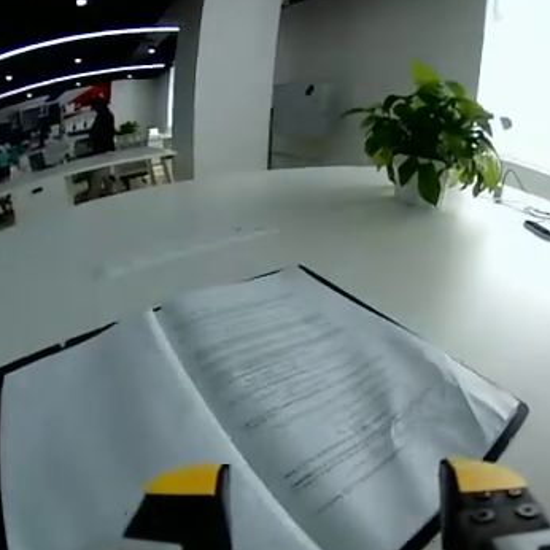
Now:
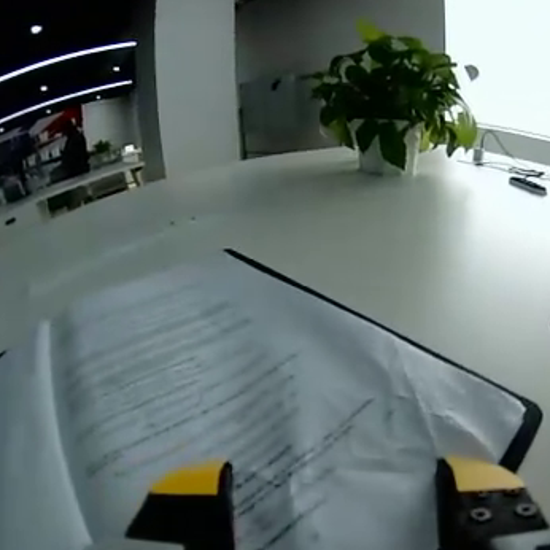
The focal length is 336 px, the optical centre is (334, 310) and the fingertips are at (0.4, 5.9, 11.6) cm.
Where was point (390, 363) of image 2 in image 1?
[436, 368]
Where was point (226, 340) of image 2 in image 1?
[328, 342]
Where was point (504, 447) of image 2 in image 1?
[497, 436]
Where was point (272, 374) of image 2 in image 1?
[357, 373]
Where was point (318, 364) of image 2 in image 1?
[389, 369]
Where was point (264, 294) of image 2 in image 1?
[346, 309]
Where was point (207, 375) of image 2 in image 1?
[320, 366]
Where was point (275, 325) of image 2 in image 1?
[360, 335]
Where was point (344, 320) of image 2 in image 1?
[403, 336]
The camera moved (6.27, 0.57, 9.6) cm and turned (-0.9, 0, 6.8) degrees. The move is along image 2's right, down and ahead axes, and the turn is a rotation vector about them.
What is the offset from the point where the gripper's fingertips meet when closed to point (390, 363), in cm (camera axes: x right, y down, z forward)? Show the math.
Same point in image 1: (436, 368)
Lens distortion: too large to triangulate
Depth: about 16.9 cm
Right of the camera = (x - centre x) * depth / focal length = (390 - 334) * 16.9 / 336 = 2.8 cm
Down from the camera = (y - centre y) * depth / focal length = (363 - 310) * 16.9 / 336 = 2.7 cm
From the fingertips = (right, down, depth) - fingertips = (2.8, 2.7, 16.9) - (0.4, 5.9, 11.6) = (2.4, -3.2, 5.3) cm
Is that point where the fingertips would close? no
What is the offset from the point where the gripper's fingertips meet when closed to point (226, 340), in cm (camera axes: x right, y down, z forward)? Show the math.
Same point in image 1: (328, 342)
Lens distortion: small
Corrected for the turn = (328, 342) rotated by (0.9, 0, -6.8) degrees = (332, 337)
Disparity in x = 332 - 226 = 106 px
Pixels from centre = 332 - 334 = -2 px
Depth = (focal length * move right - pixels from centre * move ahead) / disparity = (336 * 6.27 - (-2) * 9.6) / 106 = (2106.72 - (-19.2)) / 106 = 2125.92 / 106 = 20.1 cm
Right of the camera: about -6.7 cm
Down from the camera: about 1.9 cm
From the fingertips = (right, down, depth) - fingertips = (-6.7, 1.9, 20.1) - (0.4, 5.9, 11.6) = (-7.1, -4.0, 8.5) cm
Is that point where the fingertips would close? no
